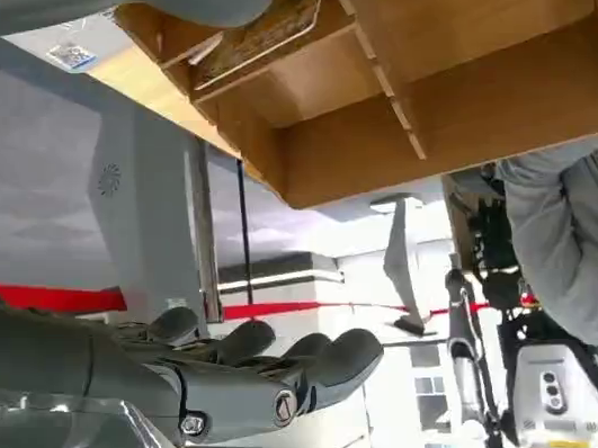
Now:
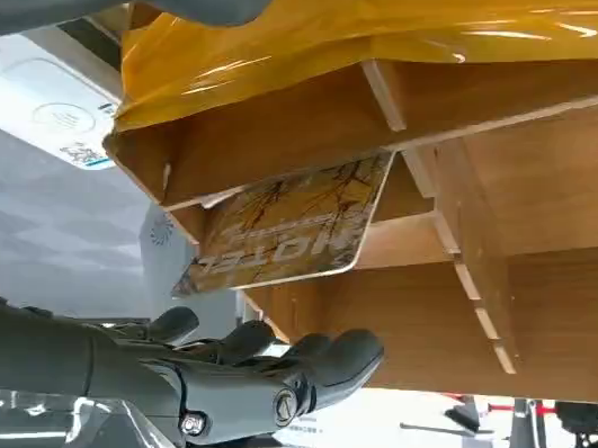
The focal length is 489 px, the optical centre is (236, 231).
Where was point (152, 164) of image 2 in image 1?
[148, 33]
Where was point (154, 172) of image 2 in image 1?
[151, 39]
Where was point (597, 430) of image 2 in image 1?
[518, 304]
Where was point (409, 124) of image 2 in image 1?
out of view
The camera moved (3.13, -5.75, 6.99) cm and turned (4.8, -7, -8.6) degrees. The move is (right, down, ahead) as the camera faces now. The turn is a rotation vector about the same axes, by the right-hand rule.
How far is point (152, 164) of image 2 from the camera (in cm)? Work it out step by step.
In image 1: (148, 33)
Lens distortion: small
With the camera's turn undone = (148, 33) rotated by (-4.8, 7, 8.6) degrees = (236, 75)
Disparity in y = 75 - 164 = -89 px
Pixels from centre = 75 - 231 = -156 px
Depth = (focal length × move down - pixels from centre × move ahead) / disparity = (489 × (-5.75) - (-156) × 6.99) / (-89) = (-2811.75 - (-1090.44)) / (-89) = -1721.31 / (-89) = 19.3 cm
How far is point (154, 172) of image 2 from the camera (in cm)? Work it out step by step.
In image 1: (151, 39)
Lens distortion: small
With the camera's turn undone = (151, 39) rotated by (-4.8, 7, 8.6) degrees = (238, 81)
Disparity in y = 81 - 172 = -91 px
Pixels from centre = 81 - 231 = -150 px
Depth = (focal length × move down - pixels from centre × move ahead) / disparity = (489 × (-5.75) - (-150) × 6.99) / (-91) = (-2811.75 - (-1048.5)) / (-91) = -1763.25 / (-91) = 19.4 cm
